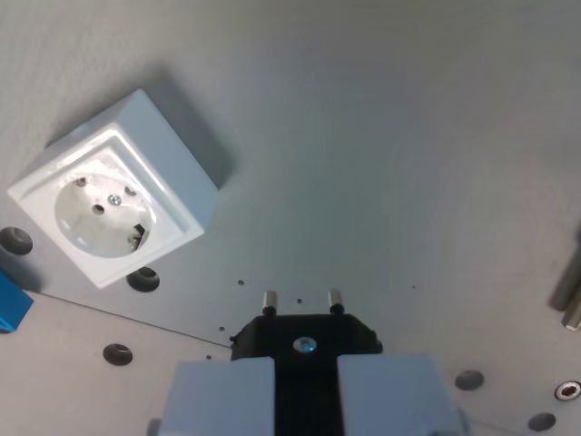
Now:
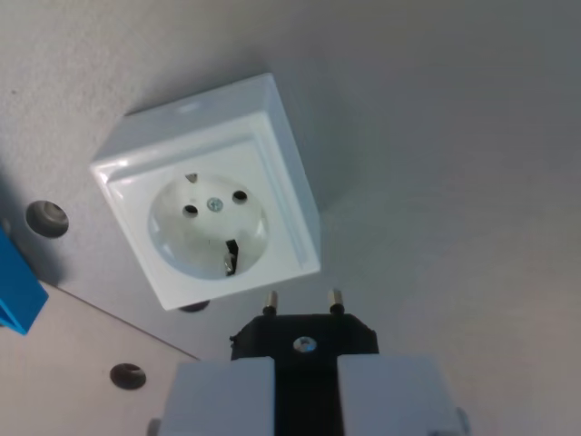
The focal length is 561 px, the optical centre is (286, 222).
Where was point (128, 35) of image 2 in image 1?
[28, 86]
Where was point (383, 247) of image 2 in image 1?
[279, 206]
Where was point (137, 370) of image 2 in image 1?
[126, 349]
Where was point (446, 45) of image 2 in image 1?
[266, 33]
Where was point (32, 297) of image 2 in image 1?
[17, 303]
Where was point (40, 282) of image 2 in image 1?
[24, 291]
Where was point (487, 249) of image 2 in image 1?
[365, 188]
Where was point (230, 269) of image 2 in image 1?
[133, 247]
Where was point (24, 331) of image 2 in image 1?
[13, 329]
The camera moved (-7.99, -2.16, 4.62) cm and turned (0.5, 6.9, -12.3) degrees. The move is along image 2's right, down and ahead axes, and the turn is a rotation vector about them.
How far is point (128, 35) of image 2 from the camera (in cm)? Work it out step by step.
Match in image 1: (28, 86)
Lens distortion: small
Corrected for the turn = (28, 86) rotated by (-0.5, -6.9, 12.3) degrees = (-20, 20)
Disparity in x = -20 - 128 = -148 px
Pixels from centre = -20 - 286 = -306 px
Depth = (focal length × move right - pixels from centre × move ahead) / disparity = (561 × (-7.99) - (-306) × 4.62) / (-148) = (-4482.39 - (-1413.72)) / (-148) = -3068.67 / (-148) = 20.7 cm
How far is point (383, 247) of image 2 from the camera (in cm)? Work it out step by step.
Match in image 1: (279, 206)
Lens distortion: small
Corrected for the turn = (279, 206) rotated by (-0.5, -6.9, 12.3) degrees = (215, 202)
Disparity in x = 215 - 383 = -168 px
Pixels from centre = 215 - 286 = -71 px
Depth = (focal length × move right - pixels from centre × move ahead) / disparity = (561 × (-7.99) - (-71) × 4.62) / (-168) = (-4482.39 - (-328.02)) / (-168) = -4154.37 / (-168) = 24.7 cm
